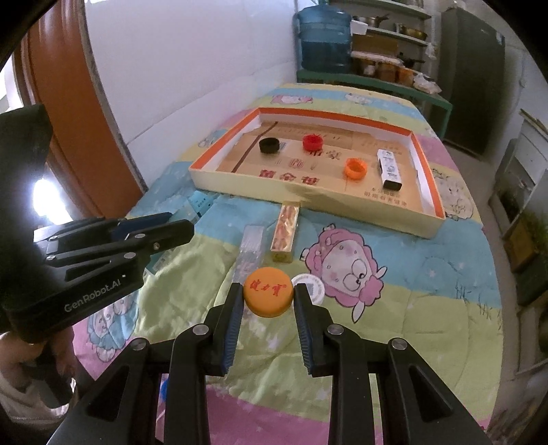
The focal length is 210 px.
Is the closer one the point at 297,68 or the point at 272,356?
the point at 272,356

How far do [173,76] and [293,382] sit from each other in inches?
17.27

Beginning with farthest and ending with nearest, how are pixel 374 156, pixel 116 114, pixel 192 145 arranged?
pixel 192 145
pixel 374 156
pixel 116 114

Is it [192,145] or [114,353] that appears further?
[192,145]

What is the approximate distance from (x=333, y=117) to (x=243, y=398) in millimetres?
413

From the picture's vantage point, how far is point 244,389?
0.401ft

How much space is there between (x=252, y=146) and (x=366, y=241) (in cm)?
22.1

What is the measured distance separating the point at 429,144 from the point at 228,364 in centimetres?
48.4

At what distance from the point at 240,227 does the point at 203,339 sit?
0.509ft

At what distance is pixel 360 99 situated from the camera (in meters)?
0.491

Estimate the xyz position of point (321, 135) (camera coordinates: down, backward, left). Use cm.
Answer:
(-16.9, -32.5, -8.7)

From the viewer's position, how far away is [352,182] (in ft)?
0.796

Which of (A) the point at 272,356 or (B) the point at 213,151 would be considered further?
(B) the point at 213,151

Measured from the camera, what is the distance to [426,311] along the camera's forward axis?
139 millimetres

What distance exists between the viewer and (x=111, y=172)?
22.5 cm

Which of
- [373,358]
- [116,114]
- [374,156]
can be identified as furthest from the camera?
[374,156]

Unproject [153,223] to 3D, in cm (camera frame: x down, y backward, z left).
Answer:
(-0.9, -15.3, 9.4)

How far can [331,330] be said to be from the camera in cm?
7.3

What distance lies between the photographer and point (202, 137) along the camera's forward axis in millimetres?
382

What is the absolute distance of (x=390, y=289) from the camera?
158 mm

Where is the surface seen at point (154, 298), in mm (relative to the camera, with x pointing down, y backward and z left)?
(60, -172, 109)

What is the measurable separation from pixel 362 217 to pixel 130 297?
9.82 inches

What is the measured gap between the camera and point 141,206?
26.0cm
